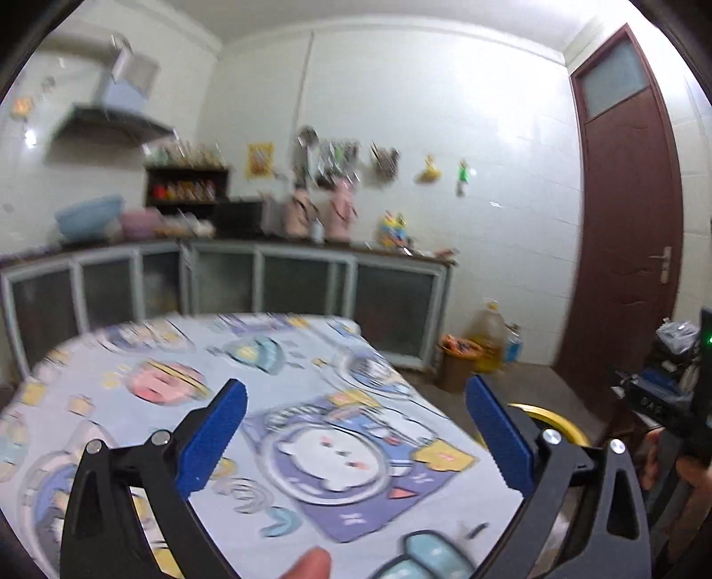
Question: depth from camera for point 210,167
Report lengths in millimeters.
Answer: 1934 mm

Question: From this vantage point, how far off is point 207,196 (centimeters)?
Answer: 207.1 cm

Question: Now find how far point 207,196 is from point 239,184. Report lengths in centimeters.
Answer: 33.9 cm

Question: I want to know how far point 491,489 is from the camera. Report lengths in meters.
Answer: 0.263 m

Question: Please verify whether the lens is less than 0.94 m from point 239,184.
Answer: no

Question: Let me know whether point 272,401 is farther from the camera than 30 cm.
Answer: yes

